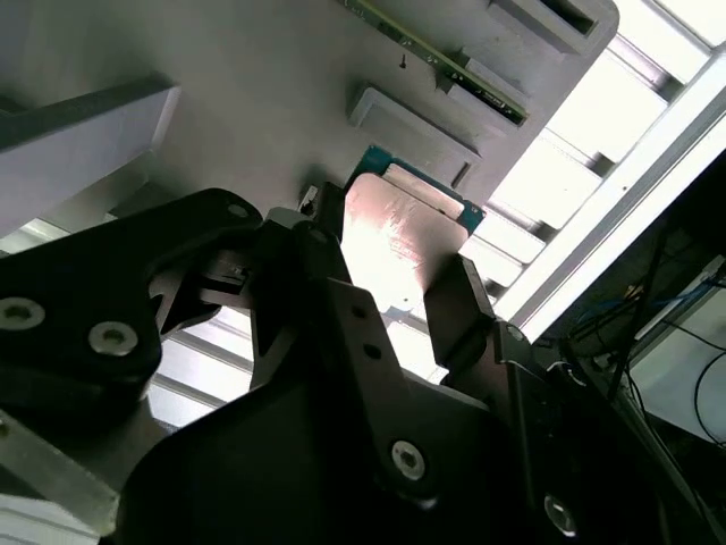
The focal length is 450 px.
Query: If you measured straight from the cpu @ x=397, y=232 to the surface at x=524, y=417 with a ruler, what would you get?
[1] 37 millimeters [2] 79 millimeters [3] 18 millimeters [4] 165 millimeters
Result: 2
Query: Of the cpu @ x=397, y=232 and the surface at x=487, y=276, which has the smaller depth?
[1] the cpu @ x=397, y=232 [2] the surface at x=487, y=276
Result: 1
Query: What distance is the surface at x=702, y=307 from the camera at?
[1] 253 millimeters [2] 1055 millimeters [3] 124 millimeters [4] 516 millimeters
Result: 2
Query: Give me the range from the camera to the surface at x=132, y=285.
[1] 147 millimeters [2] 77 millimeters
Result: 2
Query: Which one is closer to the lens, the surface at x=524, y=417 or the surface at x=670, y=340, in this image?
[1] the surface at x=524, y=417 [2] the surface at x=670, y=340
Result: 1
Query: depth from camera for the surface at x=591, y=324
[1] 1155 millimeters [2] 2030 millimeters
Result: 1
